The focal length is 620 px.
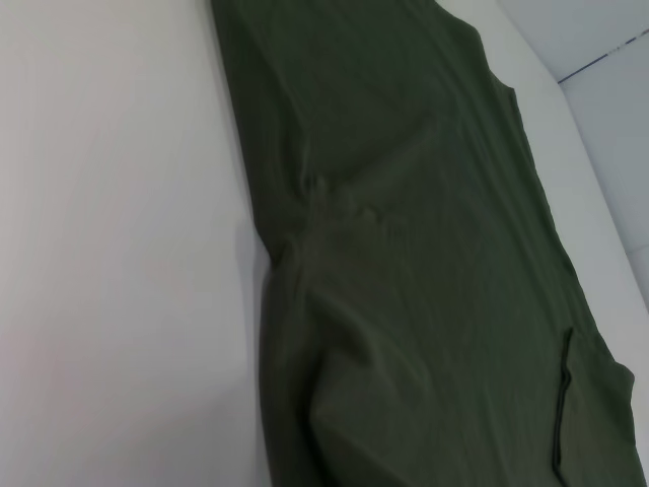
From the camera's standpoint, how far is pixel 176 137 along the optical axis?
0.269 m

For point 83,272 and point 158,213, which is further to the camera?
point 158,213

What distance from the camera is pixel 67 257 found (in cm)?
20.2

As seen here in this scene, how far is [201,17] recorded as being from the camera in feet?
1.072

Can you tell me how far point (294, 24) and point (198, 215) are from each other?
20.0 centimetres

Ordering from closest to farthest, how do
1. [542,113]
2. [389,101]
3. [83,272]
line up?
[83,272]
[389,101]
[542,113]

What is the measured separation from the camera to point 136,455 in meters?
0.191

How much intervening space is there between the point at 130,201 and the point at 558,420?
1.227ft

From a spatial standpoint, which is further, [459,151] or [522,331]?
[459,151]

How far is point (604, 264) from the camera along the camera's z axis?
85.8cm

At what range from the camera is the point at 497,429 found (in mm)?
384

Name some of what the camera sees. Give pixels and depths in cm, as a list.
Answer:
- shirt (426, 255): 40.8 cm

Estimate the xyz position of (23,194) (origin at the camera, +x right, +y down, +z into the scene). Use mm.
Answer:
(-94, -17, 199)

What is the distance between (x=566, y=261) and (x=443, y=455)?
0.408m

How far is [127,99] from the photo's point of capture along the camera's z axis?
0.255 m

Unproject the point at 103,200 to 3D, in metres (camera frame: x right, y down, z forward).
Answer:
(-0.077, -0.017, 0.223)

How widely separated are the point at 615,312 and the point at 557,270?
7.68 inches

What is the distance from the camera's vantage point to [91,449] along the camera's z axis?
0.592 feet
